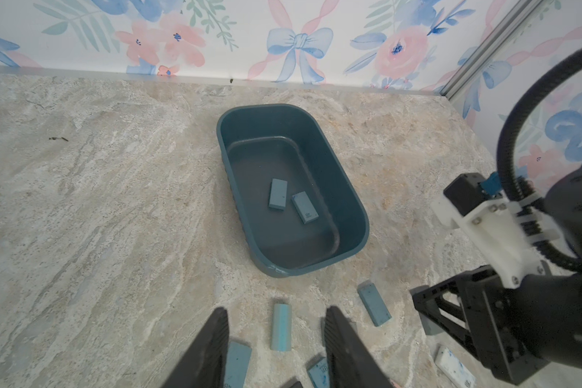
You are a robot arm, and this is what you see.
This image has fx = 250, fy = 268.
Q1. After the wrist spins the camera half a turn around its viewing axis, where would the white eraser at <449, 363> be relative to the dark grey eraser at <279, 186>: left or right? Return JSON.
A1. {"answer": "left"}

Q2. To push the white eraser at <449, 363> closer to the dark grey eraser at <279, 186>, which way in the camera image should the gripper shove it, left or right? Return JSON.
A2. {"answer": "left"}

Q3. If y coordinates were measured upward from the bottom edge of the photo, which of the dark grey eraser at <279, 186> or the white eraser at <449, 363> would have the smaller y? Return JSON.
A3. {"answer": "the white eraser"}

